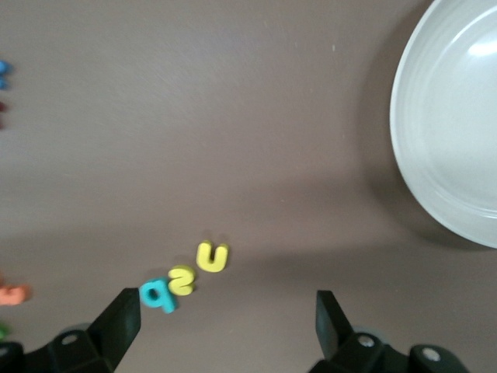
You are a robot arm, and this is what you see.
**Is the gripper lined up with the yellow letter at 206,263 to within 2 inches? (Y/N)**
Y

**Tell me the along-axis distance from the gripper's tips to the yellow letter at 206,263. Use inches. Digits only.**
3.3

